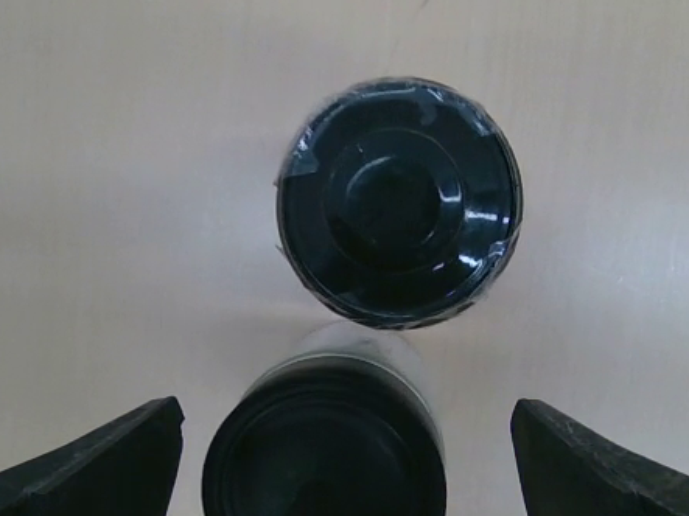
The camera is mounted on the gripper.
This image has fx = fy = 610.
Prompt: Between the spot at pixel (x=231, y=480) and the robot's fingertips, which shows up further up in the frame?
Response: In the frame, the robot's fingertips appear further up.

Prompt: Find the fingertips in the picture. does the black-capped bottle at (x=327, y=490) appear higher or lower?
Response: In the picture, the black-capped bottle at (x=327, y=490) appears lower than the fingertips.

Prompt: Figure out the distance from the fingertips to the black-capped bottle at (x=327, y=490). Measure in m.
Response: Looks like 0.020 meters.

